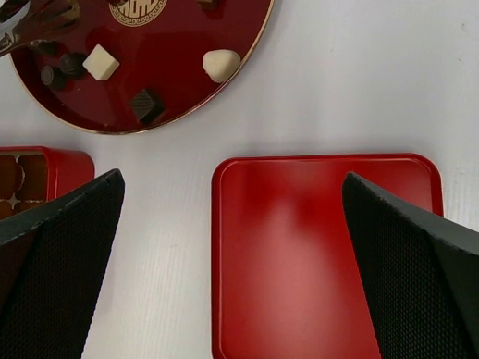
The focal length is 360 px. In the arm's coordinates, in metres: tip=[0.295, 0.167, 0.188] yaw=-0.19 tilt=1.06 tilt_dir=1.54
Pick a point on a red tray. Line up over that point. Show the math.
Red tray: at (288, 302)
Spot straight below the gripper: (290, 190)
Offset right in the picture ≈ -0.003 m
Offset up in the picture ≈ -0.092 m
Picture right, in the arm's axes = (cos(yaw), sin(yaw)) = (cos(-0.19), sin(-0.19)) = (0.982, -0.189)
Picture up, in the arm's axes = (-sin(yaw), cos(yaw)) = (0.189, 0.982)
Move = offset right · picture right + offset up · picture up = -0.003 · (0.982, -0.189) + (-0.092) · (0.189, 0.982) = (-0.020, -0.090) m
Goal = tip + move = (0.295, 0.167) + (-0.020, -0.090) = (0.275, 0.077) m
Distance to move = √((-0.020)² + (-0.090)²) = 0.092 m
Lined up before moving (within 0.02 m)? 0.092 ≥ 0.02, so no
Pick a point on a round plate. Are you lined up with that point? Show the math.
Round plate: at (159, 52)
Spot straight below the gripper: (290, 190)
Offset right in the picture ≈ -0.125 m
Offset up in the picture ≈ 0.136 m
Picture right, in the arm's axes = (cos(yaw), sin(yaw)) = (cos(-0.19), sin(-0.19)) = (0.982, -0.189)
Picture up, in the arm's axes = (-sin(yaw), cos(yaw)) = (0.189, 0.982)
Move = offset right · picture right + offset up · picture up = -0.125 · (0.982, -0.189) + 0.136 · (0.189, 0.982) = (-0.097, 0.157) m
Goal = tip + move = (0.295, 0.167) + (-0.097, 0.157) = (0.198, 0.324) m
Distance to move = √((-0.097)² + 0.157²) = 0.185 m
Lined up (within 0.02 m)? 0.185 ≥ 0.02, so no
